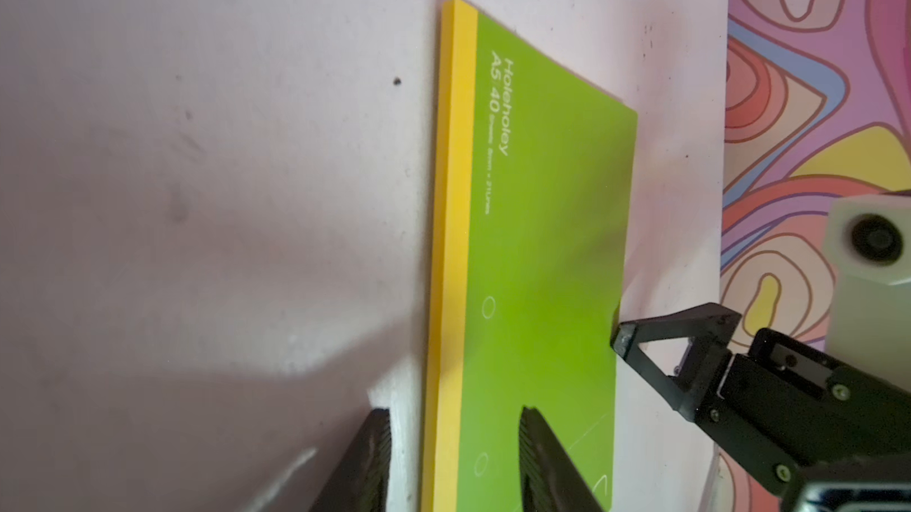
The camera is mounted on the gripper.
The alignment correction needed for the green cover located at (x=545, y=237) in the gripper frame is four centimetres right and two centimetres up.
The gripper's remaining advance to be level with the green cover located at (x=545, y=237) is six centimetres.
